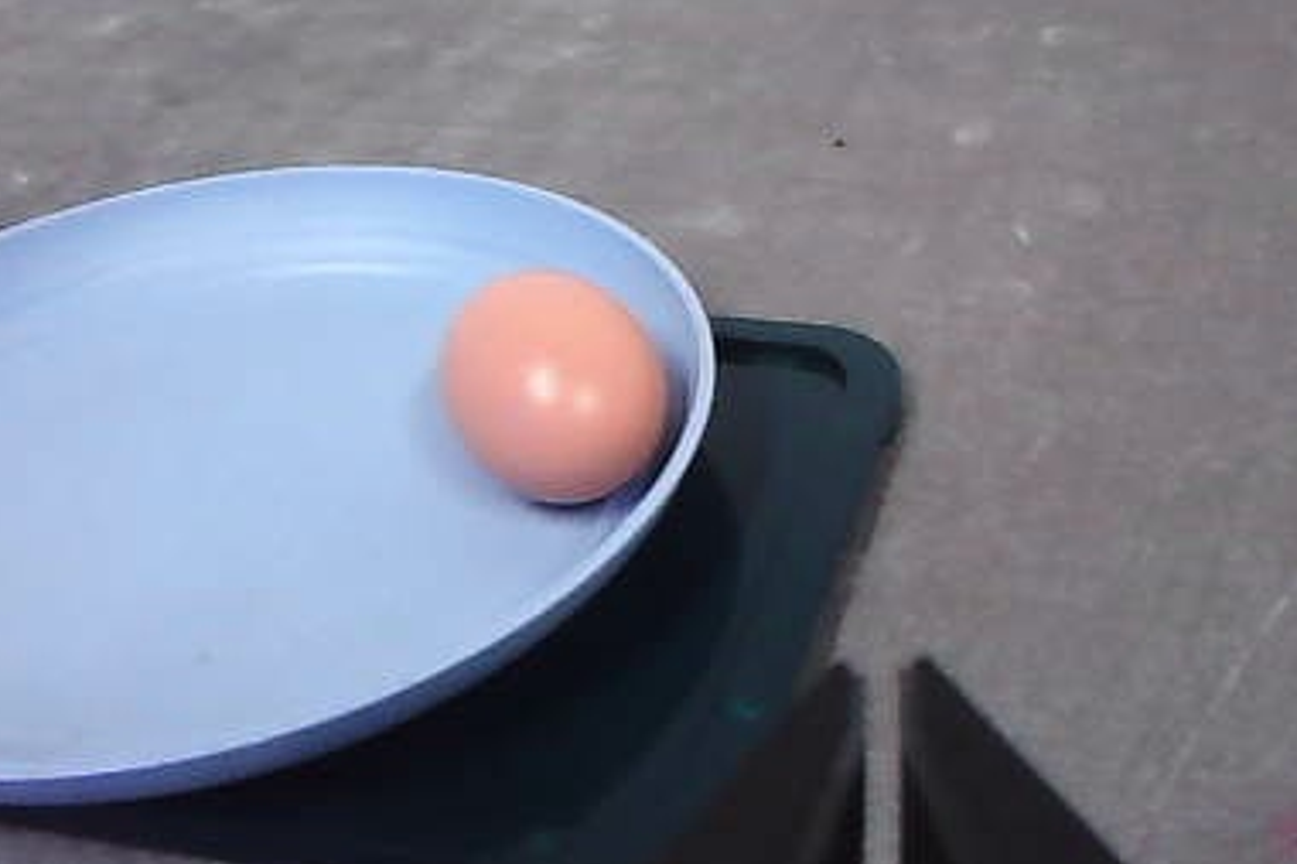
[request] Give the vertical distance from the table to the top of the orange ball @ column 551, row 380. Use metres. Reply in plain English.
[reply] Its top is 0.046 m up.
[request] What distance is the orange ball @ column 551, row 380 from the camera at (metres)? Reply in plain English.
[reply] About 0.298 m from the camera.
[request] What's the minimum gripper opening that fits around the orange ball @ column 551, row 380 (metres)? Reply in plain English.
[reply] Probably around 0.040 m.
